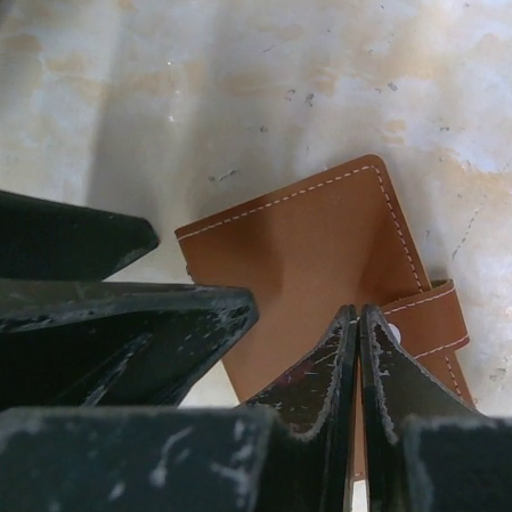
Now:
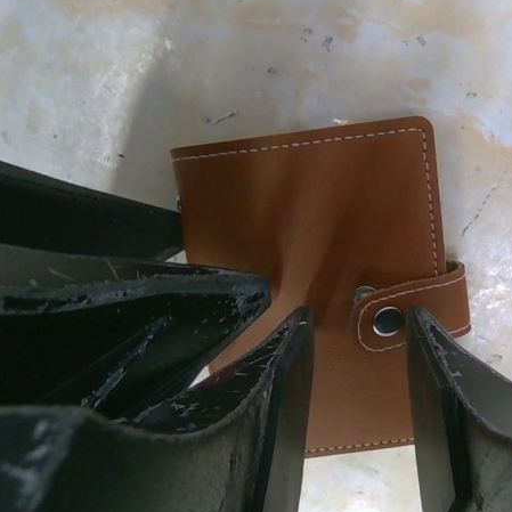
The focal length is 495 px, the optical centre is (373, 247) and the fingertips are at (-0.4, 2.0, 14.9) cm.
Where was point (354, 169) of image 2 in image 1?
[330, 211]
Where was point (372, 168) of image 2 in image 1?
[345, 207]
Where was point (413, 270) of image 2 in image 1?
[401, 290]
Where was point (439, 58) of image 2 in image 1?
[410, 100]
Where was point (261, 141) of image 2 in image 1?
[250, 205]
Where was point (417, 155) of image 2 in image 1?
[377, 189]
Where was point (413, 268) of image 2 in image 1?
[401, 288]
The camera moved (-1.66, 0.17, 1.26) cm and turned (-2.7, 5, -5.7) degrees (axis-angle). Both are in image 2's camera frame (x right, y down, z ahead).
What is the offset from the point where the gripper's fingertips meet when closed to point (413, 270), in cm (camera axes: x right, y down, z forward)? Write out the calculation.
Same point in image 1: (401, 290)
Lens distortion: small
Without the rotation = (401, 290) rotated by (2.7, -5, 5.7) degrees = (355, 267)
Disparity in x = 355 - 413 = -58 px
Pixels from centre = 355 - 373 = -18 px
Depth = (focal length · move right - pixels from centre · move ahead) / disparity = (495 · (-1.66) - (-18) · 1.26) / (-58) = (-821.7 - (-22.68)) / (-58) = -799.02 / (-58) = 13.8 cm
Right of the camera = (x - centre x) · depth / focal length = (413 - 373) · 13.8 / 495 = 1.1 cm
Down from the camera = (y - centre y) · depth / focal length = (270 - 247) · 13.8 / 495 = 0.6 cm
From the fingertips = (right, down, depth) - fingertips = (1.1, 0.6, 13.8) - (-0.4, 2.0, 14.9) = (1.5, -1.4, -1.1) cm
Between the fingers? maybe
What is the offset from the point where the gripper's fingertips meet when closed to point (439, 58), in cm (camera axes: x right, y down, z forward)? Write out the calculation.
Same point in image 1: (410, 100)
Lens distortion: small
Without the rotation = (410, 100) rotated by (2.7, -5, 5.7) degrees = (383, 77)
Disparity in x = 383 - 439 = -56 px
Pixels from centre = 383 - 373 = 10 px
Depth = (focal length · move right - pixels from centre · move ahead) / disparity = (495 · (-1.66) - 10 · 1.26) / (-56) = (-821.7 - 12.6) / (-56) = -834.3 / (-56) = 14.9 cm
Right of the camera = (x - centre x) · depth / focal length = (439 - 373) · 14.9 / 495 = 2.0 cm
Down from the camera = (y - centre y) · depth / focal length = (58 - 247) · 14.9 / 495 = -5.7 cm
From the fingertips = (right, down, depth) - fingertips = (2.0, -5.7, 14.9) - (-0.4, 2.0, 14.9) = (2.4, -7.7, 0.0) cm
Between the fingers? no
